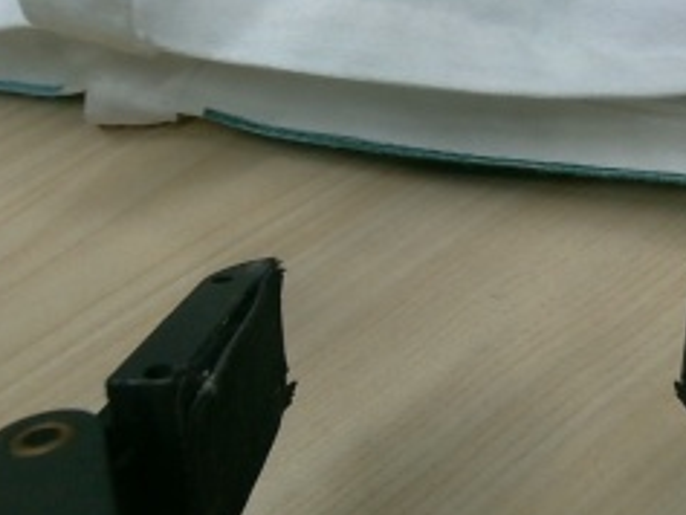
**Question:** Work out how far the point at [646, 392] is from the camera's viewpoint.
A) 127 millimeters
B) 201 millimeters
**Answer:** A

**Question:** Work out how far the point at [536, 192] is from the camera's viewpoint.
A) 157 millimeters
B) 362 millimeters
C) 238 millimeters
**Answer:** A

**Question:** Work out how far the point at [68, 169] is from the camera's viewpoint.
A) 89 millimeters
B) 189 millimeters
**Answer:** B

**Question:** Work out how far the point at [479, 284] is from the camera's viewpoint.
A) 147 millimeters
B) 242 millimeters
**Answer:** A

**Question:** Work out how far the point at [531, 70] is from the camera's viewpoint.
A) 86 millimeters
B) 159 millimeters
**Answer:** B

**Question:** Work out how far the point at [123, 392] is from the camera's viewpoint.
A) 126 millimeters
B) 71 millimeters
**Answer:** B

